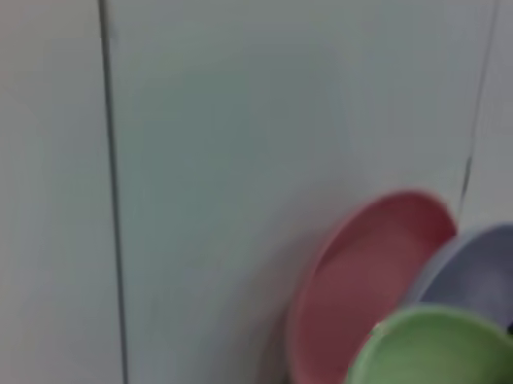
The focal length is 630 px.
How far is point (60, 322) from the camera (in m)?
0.400
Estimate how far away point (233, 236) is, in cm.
47.2
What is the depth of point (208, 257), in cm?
46.4
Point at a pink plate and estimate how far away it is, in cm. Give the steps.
Pixel: (369, 289)
Endpoints: (291, 379), (421, 192)
Size in the image = √((421 − 291)² + (379 − 192)²) = 228 px
Actual size ≈ 18.1 cm
Depth = focal length × actual size ÷ size in the image = 630 × 18.1 ÷ 228 = 50.0 cm
